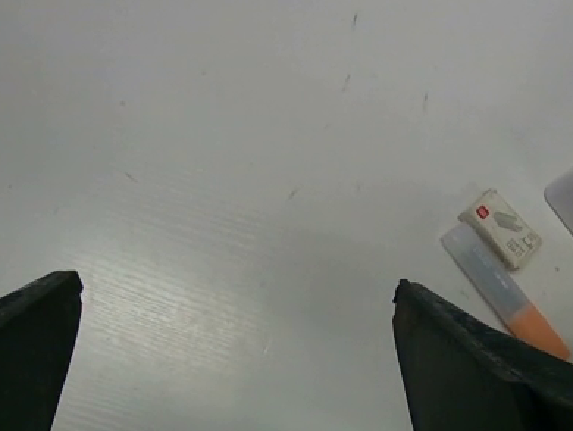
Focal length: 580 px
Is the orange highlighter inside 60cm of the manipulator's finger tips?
yep
